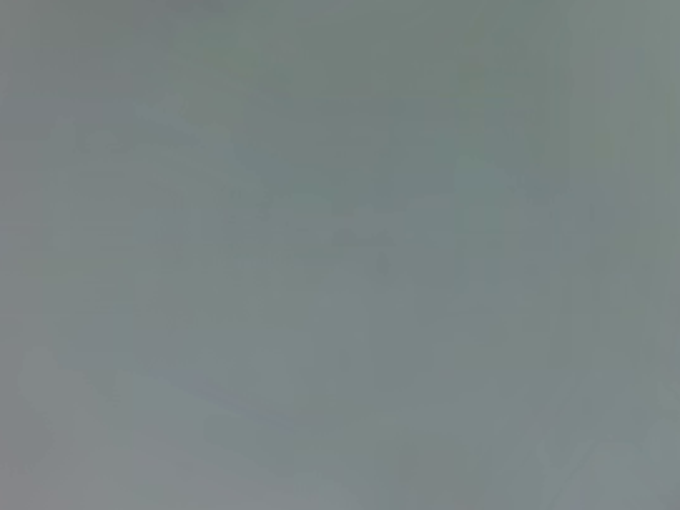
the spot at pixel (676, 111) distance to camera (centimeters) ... 20.8
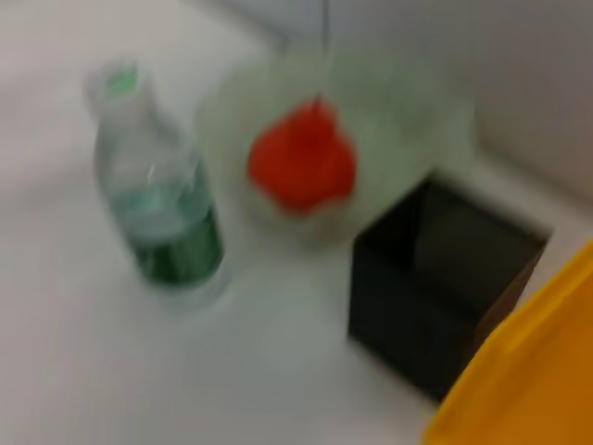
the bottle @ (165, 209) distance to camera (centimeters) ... 30.4
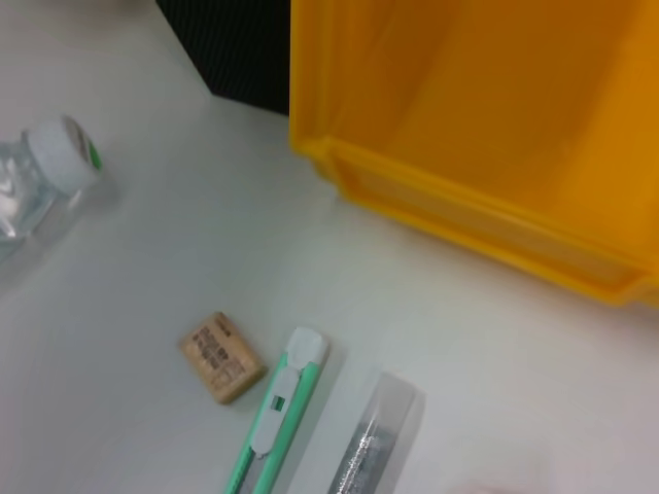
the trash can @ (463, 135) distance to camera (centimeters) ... 27.2
